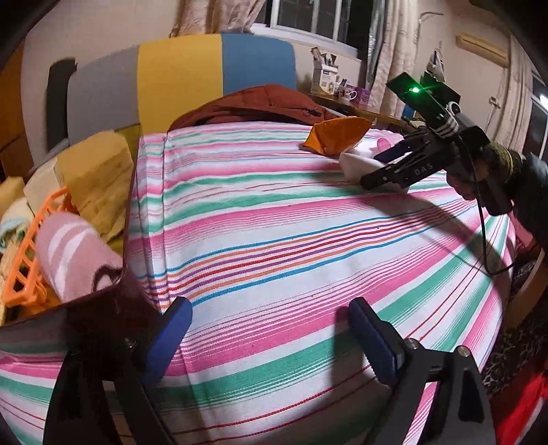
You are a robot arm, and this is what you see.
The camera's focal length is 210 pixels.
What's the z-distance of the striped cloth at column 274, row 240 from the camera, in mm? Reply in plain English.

In this image, the depth of the striped cloth at column 274, row 240 is roughly 154 millimeters.

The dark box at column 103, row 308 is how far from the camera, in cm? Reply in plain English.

The distance between the lens and the dark box at column 103, row 308 is 6.4 centimeters.

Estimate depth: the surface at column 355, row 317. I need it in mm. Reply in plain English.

In camera coordinates, the surface at column 355, row 317 has a depth of 98 millimeters.

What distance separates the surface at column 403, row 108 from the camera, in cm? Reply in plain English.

Measured from the camera, the surface at column 403, row 108 is 123.8 centimeters away.

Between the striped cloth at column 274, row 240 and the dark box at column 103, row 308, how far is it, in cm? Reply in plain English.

In the real scene, the dark box at column 103, row 308 and the striped cloth at column 274, row 240 are separated by 11.9 centimeters, point to point.

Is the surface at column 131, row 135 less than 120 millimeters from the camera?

no

